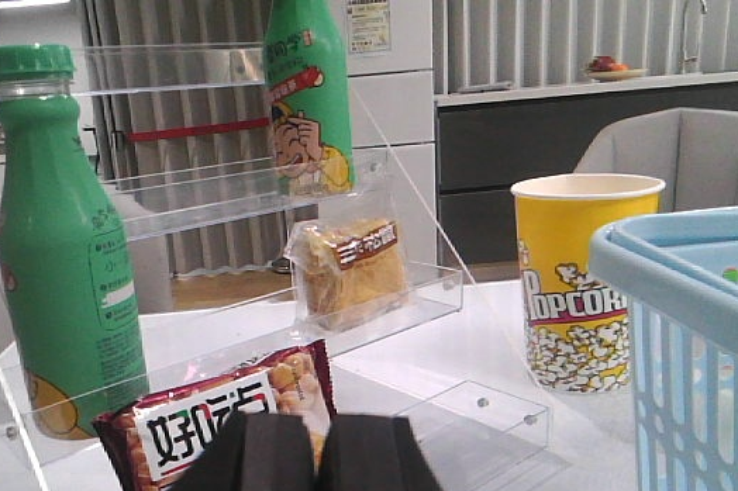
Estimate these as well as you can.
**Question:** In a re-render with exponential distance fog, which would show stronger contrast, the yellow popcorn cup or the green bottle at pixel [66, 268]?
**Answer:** The green bottle.

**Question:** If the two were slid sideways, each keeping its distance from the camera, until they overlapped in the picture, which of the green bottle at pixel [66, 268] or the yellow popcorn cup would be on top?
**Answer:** The green bottle.

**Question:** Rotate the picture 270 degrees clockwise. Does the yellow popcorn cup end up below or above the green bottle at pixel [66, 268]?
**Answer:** Above.

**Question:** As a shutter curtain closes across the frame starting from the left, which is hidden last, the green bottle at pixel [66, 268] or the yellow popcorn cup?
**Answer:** The yellow popcorn cup.

